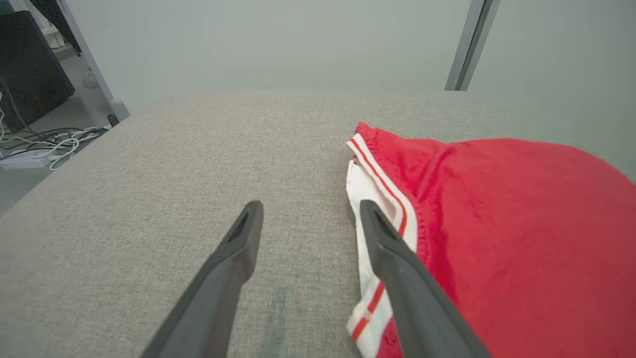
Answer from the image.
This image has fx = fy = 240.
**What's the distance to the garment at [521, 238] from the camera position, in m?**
Roughly 0.134 m.

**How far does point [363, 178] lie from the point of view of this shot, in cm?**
Close to 17.0 cm.

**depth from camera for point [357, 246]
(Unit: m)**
It's about 0.161 m away.

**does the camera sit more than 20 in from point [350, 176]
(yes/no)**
no

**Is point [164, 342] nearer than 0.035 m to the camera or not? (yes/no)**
no

